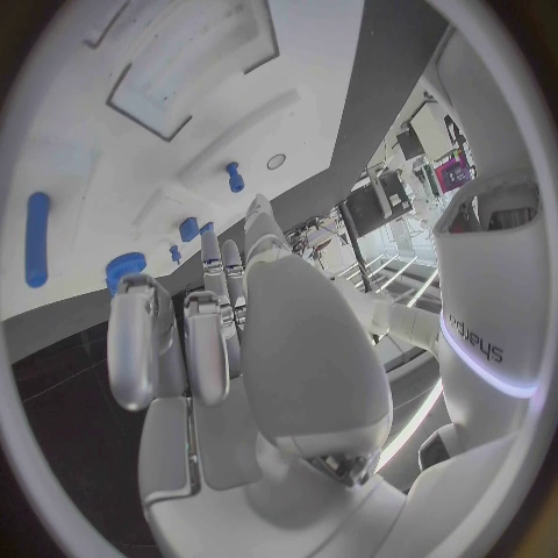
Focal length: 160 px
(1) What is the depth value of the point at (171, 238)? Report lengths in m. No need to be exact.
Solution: Roughly 0.19 m.
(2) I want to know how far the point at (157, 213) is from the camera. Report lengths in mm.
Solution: 124 mm or so.
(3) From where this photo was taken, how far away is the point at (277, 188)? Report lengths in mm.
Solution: It's 224 mm away.
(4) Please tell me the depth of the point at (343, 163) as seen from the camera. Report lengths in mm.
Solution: That's 246 mm.
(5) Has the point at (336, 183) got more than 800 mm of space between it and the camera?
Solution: no
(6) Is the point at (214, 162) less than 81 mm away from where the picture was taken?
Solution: no
